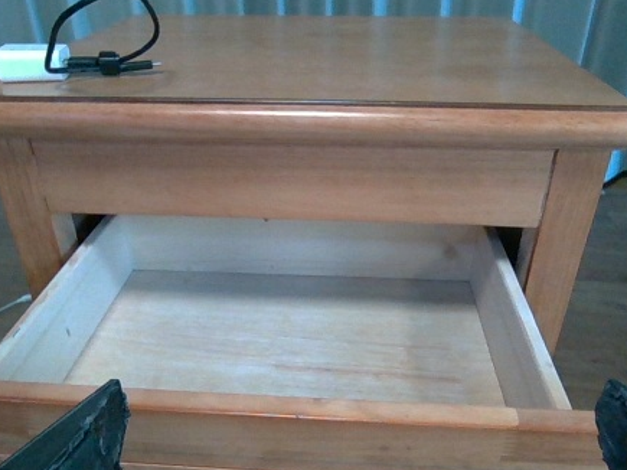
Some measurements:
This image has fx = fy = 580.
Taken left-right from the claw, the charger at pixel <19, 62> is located 0.22 m left.
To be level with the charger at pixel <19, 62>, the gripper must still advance 0.37 m.
